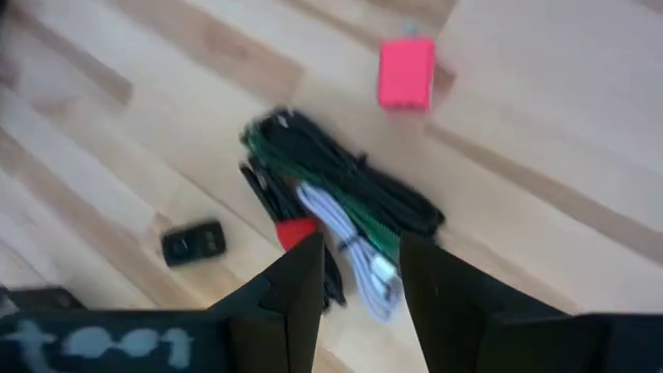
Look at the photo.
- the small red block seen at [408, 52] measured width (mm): 32
